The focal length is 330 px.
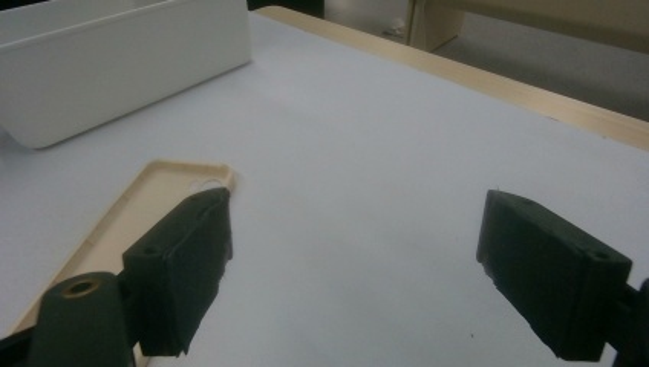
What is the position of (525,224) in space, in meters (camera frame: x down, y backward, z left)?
(0.010, -0.079, -0.048)

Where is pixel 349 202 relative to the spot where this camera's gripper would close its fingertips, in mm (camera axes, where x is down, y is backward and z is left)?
(9, -149, -11)

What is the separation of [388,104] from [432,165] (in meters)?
0.102

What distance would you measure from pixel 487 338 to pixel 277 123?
9.97 inches

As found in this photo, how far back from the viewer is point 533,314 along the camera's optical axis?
0.253 ft

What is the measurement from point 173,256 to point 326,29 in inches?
22.63

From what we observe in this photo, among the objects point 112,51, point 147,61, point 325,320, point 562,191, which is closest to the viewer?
point 325,320

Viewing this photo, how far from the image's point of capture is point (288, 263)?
224 mm

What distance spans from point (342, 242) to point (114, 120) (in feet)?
0.911

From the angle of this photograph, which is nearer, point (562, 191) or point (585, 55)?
point (562, 191)

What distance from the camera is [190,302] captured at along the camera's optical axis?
0.071m

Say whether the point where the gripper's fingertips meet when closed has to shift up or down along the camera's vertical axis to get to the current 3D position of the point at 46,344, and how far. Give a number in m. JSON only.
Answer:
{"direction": "down", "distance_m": 0.017}

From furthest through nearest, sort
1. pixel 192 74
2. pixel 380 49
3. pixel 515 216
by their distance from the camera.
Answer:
pixel 380 49, pixel 192 74, pixel 515 216

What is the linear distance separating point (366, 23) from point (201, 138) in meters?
2.275

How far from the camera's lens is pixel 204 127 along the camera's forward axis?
0.333 metres

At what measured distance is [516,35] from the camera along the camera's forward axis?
2.132 m

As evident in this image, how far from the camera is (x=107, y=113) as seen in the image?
0.332 metres

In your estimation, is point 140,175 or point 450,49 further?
point 450,49

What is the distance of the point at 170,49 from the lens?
1.129ft

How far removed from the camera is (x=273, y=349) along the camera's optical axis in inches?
7.32

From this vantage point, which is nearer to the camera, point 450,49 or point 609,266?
point 609,266

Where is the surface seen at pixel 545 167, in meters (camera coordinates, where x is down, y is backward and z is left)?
(-0.014, -0.284, -0.190)

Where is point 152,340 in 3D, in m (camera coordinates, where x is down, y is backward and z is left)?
(0.032, -0.066, 0.034)

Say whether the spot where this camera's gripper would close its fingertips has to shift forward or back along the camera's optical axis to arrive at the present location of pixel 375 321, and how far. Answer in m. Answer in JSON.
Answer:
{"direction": "forward", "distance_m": 0.083}

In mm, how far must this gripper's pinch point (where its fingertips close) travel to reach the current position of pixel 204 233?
51

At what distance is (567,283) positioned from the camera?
0.067 meters

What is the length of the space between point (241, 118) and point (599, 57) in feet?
7.782
